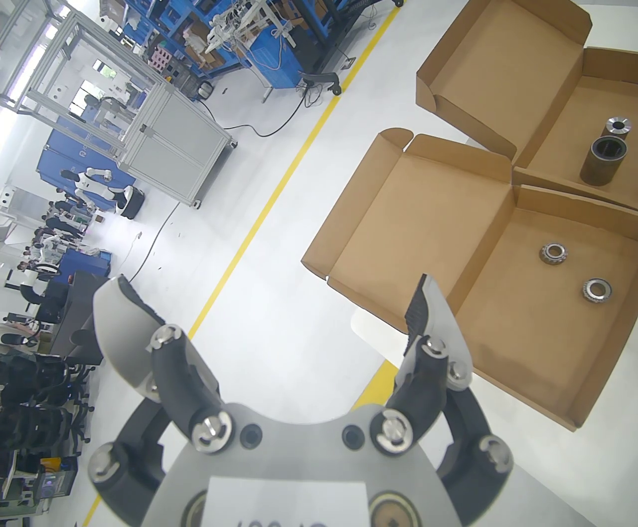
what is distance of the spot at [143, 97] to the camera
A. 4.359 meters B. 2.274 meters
B
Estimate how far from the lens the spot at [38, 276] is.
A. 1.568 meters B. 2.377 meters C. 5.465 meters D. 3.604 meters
B
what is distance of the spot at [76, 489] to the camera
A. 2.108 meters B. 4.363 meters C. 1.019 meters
A
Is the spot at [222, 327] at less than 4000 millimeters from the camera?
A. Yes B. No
A
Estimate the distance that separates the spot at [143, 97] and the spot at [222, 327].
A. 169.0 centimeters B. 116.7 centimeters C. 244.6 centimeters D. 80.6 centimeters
C
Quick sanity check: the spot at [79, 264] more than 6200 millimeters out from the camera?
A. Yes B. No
B
